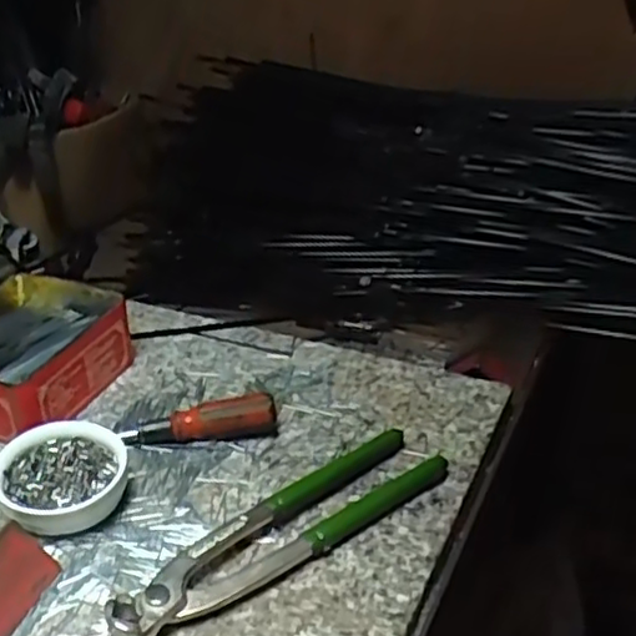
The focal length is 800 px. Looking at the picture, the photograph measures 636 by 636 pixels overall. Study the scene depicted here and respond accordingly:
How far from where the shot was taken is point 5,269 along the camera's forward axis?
0.669 m

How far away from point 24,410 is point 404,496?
220 mm

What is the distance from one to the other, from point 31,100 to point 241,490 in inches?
18.20

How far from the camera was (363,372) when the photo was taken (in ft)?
1.748

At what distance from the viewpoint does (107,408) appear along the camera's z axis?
1.630ft

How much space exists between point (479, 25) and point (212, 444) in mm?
673

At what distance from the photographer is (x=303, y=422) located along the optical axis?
19.16 inches

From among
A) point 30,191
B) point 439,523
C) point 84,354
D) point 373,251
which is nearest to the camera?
point 439,523

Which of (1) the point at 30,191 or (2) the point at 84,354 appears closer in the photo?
(2) the point at 84,354

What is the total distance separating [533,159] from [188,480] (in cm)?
36.9

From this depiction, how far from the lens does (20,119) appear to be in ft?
2.324

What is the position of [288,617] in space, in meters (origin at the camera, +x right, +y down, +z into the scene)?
(-0.013, 0.138, 0.356)

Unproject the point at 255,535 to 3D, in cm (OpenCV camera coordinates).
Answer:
(-3.2, 11.1, 39.8)

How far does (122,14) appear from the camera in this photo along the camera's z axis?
1077 mm

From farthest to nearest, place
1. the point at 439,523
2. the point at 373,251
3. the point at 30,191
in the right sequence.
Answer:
1. the point at 30,191
2. the point at 373,251
3. the point at 439,523

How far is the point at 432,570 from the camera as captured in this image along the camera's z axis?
1.264 ft

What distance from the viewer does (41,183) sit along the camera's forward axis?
0.713 meters

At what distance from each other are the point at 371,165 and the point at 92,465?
0.352 metres

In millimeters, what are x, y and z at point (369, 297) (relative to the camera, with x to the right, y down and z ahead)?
(36, -13, 619)

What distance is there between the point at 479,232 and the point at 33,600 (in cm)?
41.6

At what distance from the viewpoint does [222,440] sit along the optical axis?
1.517 ft

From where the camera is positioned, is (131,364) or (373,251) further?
(373,251)
